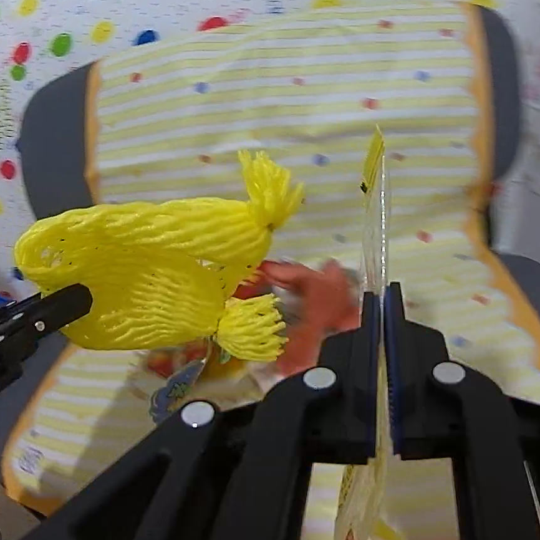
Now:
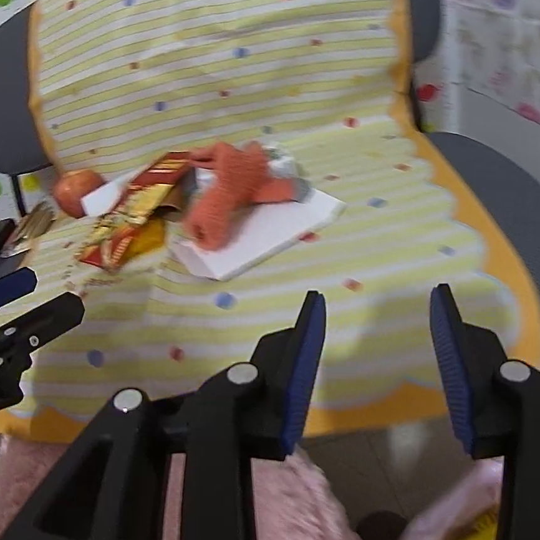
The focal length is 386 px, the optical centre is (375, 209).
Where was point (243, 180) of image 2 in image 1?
[326, 308]
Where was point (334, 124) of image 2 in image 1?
[407, 237]
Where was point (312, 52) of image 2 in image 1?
[393, 166]
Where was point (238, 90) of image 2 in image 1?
[314, 198]
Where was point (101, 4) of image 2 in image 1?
[169, 85]
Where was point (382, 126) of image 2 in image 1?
[455, 242]
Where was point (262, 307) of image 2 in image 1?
hidden
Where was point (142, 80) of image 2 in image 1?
[212, 174]
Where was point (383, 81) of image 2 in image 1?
[460, 198]
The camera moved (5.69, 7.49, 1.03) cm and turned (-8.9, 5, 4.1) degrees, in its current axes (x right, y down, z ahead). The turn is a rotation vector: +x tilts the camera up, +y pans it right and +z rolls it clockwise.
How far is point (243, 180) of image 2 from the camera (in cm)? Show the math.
Same point in image 1: (326, 308)
Lens distortion: too large to triangulate
Depth ≈ 35.8 cm
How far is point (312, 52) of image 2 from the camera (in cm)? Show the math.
Same point in image 1: (393, 166)
Lens distortion: too large to triangulate
Depth ≈ 47.6 cm
